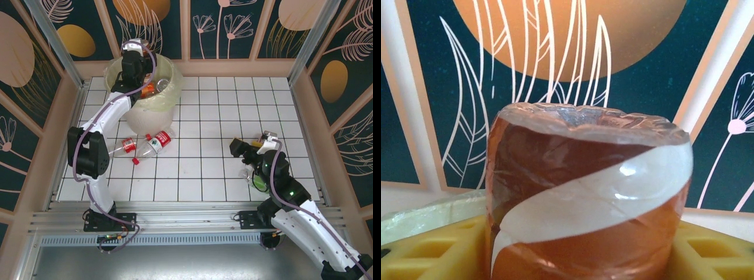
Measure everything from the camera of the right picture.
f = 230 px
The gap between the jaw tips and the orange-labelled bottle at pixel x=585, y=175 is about 49 mm.
